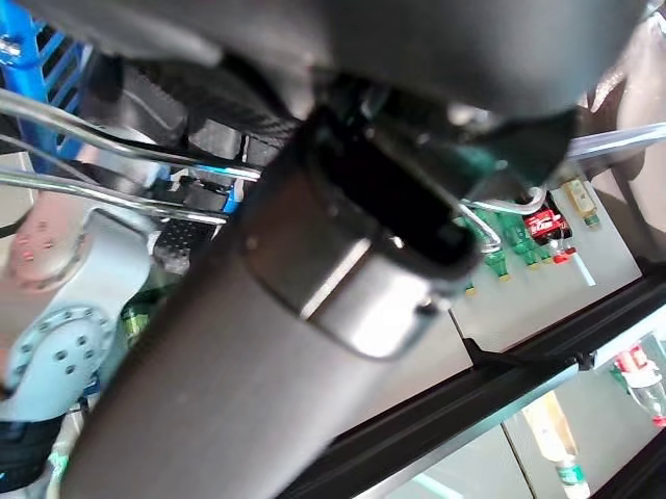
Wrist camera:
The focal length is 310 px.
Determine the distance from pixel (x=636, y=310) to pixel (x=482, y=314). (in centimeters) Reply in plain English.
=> The 3D distance between pixel (x=636, y=310) and pixel (x=482, y=314) comes to 32.9 cm.
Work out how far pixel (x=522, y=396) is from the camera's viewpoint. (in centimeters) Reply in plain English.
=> Pixel (x=522, y=396) appears at a camera distance of 52.4 cm.
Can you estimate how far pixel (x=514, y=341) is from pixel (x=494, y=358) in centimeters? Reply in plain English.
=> distance from pixel (x=494, y=358) to pixel (x=514, y=341) is roughly 19.4 cm
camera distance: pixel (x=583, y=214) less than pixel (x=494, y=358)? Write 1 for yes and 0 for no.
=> 0
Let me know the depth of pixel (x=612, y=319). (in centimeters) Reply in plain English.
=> The distance from the camera to pixel (x=612, y=319) comes out to 71.6 cm.
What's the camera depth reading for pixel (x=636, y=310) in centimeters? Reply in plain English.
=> The image puts pixel (x=636, y=310) at a depth of 72.3 cm.
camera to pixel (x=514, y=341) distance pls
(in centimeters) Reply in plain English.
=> In this image, the depth of pixel (x=514, y=341) is roughly 85.6 cm.
